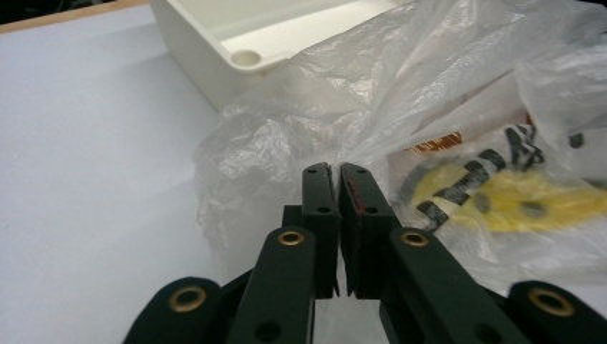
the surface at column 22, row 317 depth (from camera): 0.155 meters
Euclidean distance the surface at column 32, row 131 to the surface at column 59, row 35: 0.133 meters
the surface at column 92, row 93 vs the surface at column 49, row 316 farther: the surface at column 92, row 93
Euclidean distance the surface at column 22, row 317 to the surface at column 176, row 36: 0.198 meters
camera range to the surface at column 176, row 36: 0.235 meters
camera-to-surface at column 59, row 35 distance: 0.301 meters
